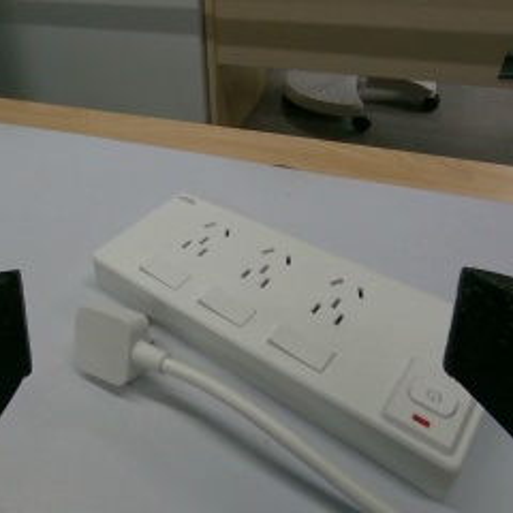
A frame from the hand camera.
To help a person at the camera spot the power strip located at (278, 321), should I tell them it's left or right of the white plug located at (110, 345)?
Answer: right
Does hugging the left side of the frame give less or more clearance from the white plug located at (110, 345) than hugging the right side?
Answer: less
